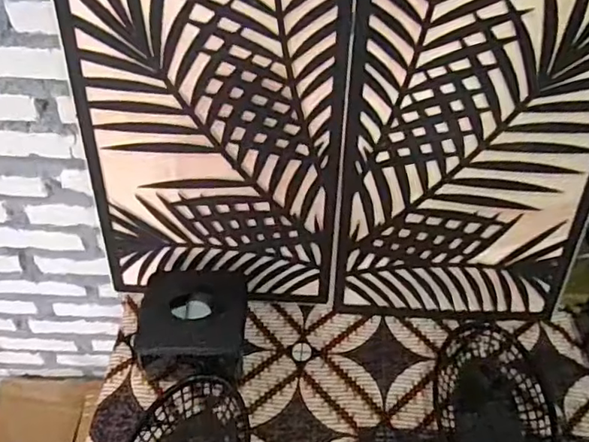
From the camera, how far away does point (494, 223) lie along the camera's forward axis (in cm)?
71.5

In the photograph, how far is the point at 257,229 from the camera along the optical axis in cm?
73.5

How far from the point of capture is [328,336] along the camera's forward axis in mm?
786

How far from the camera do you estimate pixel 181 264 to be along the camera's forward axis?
77.4 cm

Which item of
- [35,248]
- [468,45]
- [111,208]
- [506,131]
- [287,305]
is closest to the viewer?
[468,45]

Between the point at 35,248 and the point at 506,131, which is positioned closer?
the point at 506,131

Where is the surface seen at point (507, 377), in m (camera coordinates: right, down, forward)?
(0.267, 0.194, 0.736)

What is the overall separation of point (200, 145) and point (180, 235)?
14.4 cm

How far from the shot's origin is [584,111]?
0.62 metres

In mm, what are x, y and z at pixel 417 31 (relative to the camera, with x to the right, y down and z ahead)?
(125, -195, 568)

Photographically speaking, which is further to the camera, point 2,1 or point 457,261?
point 457,261

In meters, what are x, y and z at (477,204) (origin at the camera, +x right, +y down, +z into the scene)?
(0.224, -0.023, 0.700)

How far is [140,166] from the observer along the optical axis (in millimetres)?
686

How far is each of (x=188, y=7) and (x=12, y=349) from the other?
0.98 meters

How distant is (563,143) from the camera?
0.64m

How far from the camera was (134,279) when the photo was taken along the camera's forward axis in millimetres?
801

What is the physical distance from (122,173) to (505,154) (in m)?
0.46

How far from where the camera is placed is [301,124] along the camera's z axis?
631 mm

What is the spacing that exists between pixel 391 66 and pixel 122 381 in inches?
19.85

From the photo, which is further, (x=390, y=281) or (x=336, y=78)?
(x=390, y=281)

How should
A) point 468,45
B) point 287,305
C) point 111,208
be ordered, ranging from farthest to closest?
point 287,305 > point 111,208 > point 468,45

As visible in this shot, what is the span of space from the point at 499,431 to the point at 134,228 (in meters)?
0.51

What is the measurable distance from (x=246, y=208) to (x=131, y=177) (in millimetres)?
146
